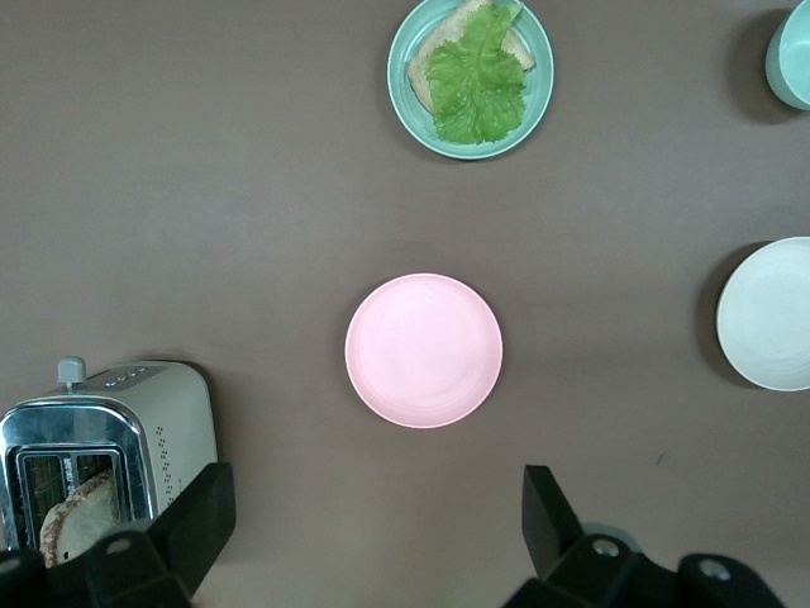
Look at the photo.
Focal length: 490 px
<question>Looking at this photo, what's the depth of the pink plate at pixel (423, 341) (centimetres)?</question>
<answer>Around 64.5 centimetres</answer>
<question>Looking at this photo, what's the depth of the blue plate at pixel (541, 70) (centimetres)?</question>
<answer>Around 58.7 centimetres</answer>
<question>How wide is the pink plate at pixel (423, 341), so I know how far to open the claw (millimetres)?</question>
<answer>Around 201 millimetres</answer>
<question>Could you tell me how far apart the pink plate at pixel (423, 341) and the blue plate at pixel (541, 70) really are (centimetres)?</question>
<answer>Around 36.3 centimetres</answer>
